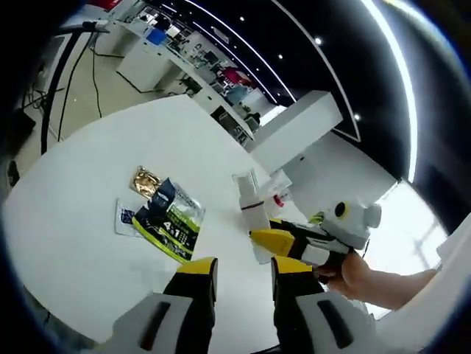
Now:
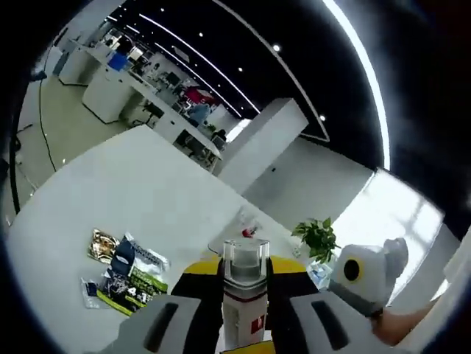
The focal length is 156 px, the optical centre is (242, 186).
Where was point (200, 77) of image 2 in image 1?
[239, 59]
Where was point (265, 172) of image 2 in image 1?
[293, 159]
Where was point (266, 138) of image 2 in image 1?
[300, 127]
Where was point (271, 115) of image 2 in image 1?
[307, 105]
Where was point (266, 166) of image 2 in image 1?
[296, 154]
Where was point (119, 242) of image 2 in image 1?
[161, 182]
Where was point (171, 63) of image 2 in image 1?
[209, 43]
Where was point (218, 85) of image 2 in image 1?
[257, 69]
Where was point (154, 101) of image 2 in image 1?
[193, 76]
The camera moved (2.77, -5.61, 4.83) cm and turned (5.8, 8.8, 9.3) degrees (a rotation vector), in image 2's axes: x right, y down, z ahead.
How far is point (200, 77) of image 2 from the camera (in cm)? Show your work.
Same point in image 1: (239, 59)
Lens distortion: too large to triangulate
Depth ≈ 449.7 cm
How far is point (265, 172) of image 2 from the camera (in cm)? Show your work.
Same point in image 1: (293, 159)
Lens distortion: small
Corrected for the turn = (293, 159) rotated by (-5.8, -8.8, -9.3) degrees = (264, 170)
Shift in y = 170 - 172 = -2 px, too small to triangulate
Depth ≈ 395.0 cm
